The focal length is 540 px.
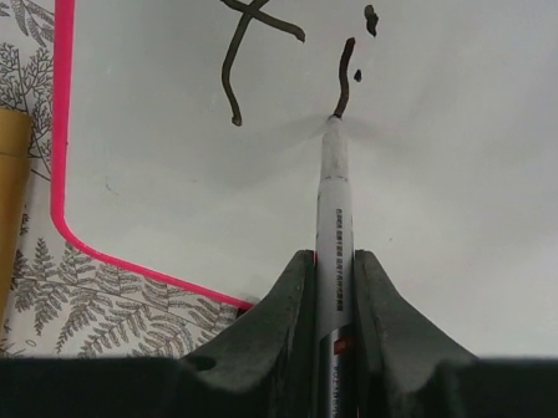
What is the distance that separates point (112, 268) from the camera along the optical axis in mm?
282

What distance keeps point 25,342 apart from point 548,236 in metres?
0.25

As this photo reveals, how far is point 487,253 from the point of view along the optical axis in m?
0.21

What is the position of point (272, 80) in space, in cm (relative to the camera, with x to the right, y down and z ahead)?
(-0.2, -4.1, 17.0)

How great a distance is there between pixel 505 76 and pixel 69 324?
0.24m

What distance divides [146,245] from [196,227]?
0.03m

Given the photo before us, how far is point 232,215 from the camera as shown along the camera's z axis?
8.78 inches

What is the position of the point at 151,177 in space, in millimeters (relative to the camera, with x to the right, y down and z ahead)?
(-49, -12, 215)

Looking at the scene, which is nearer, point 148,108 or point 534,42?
point 534,42

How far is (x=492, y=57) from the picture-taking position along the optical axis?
14.7cm

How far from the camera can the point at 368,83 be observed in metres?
0.16

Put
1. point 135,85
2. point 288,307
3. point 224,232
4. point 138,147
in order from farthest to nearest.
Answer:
1. point 224,232
2. point 138,147
3. point 135,85
4. point 288,307

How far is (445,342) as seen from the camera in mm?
82

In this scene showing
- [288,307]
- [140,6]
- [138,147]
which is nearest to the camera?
[288,307]

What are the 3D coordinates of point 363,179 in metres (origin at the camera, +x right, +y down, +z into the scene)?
(0.031, -0.011, 0.192)

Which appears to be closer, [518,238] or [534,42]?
[534,42]

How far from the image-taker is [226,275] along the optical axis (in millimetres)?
255

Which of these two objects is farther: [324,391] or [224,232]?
[224,232]

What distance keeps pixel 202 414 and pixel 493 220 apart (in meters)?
0.17

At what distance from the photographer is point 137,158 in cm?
20.9

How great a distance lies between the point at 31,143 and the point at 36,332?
0.09 m

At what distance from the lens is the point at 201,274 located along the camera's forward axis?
258 mm
